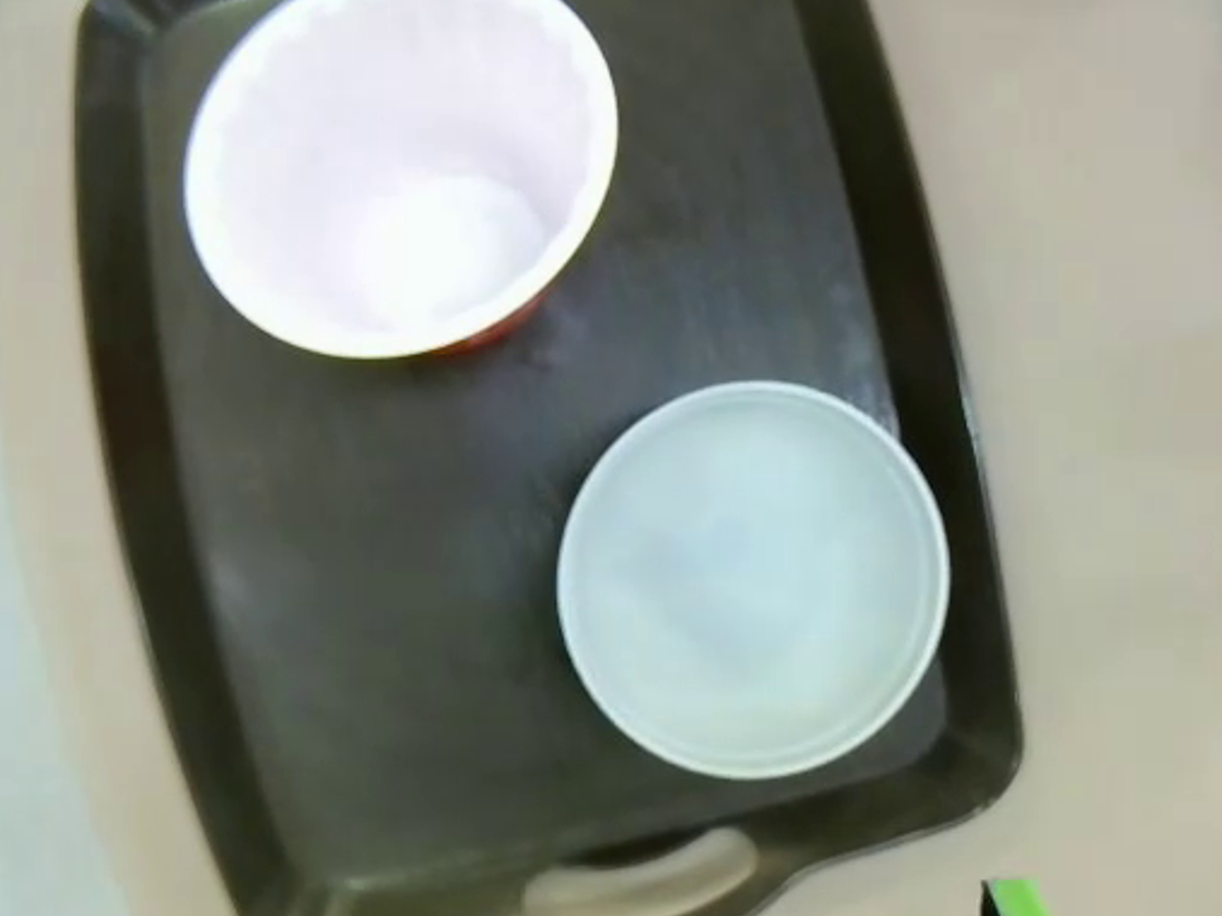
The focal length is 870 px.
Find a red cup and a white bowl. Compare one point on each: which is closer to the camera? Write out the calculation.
Red cup: at (401, 174), depth ≈ 24.0 cm
White bowl: at (753, 579), depth ≈ 27.8 cm
Comparison: 24.0 < 27.8
Answer: red cup
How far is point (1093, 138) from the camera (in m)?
0.291
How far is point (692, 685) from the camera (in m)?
0.273
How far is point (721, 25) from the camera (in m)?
0.264
